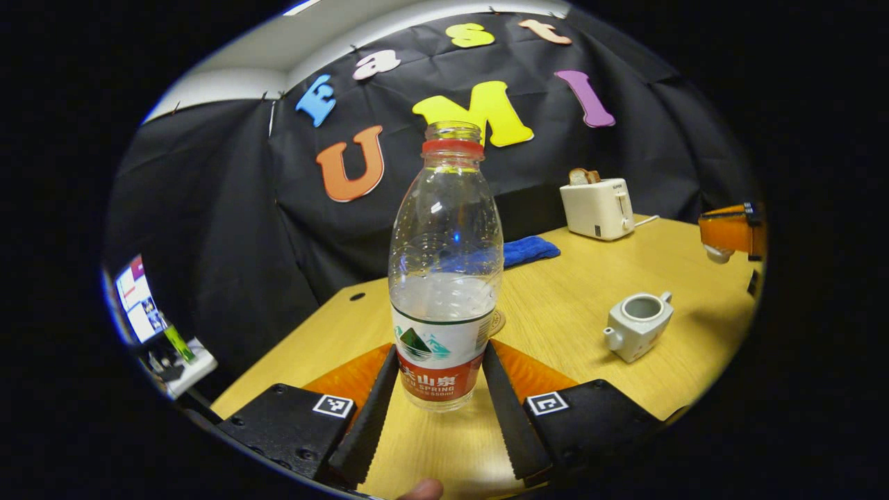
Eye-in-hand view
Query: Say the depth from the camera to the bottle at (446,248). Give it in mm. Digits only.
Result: 96
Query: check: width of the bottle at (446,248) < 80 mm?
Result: yes
